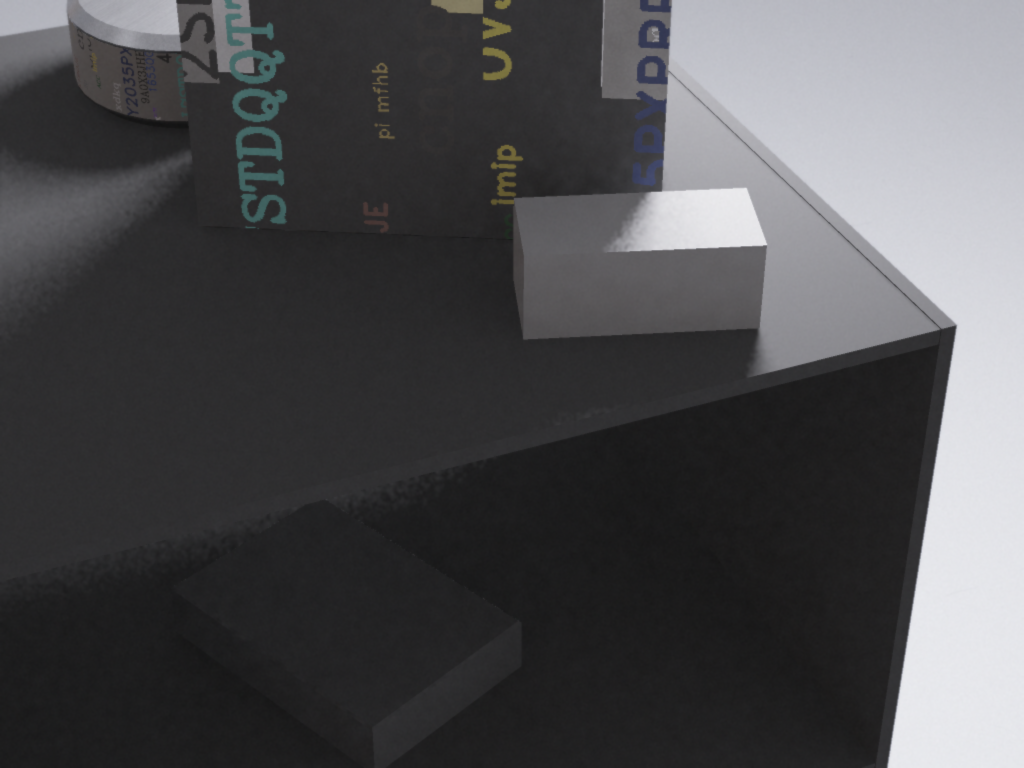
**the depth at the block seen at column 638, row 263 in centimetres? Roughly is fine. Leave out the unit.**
58

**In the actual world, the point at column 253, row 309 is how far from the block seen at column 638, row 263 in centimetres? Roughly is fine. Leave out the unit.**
12

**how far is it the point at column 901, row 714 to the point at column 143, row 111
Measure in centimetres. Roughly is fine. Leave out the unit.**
71

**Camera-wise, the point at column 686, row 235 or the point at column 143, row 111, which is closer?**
point at column 686, row 235

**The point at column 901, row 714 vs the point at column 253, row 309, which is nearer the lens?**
point at column 253, row 309

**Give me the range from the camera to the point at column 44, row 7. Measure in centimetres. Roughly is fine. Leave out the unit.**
203

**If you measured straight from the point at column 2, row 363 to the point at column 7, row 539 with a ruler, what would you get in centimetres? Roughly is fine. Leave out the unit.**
8

